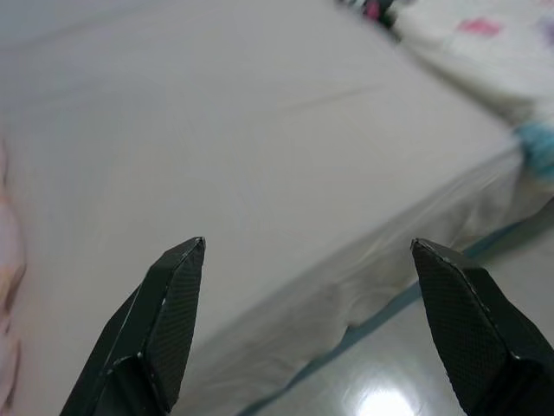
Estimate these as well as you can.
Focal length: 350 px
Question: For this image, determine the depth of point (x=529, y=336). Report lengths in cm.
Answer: 7.0 cm

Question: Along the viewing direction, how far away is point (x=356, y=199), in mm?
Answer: 453 mm

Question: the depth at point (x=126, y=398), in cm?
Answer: 6.7 cm

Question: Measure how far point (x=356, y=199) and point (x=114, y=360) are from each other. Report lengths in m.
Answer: 0.410 m

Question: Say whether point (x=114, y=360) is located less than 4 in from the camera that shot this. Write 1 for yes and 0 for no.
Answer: 1

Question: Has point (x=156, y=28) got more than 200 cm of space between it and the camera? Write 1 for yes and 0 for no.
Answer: 0

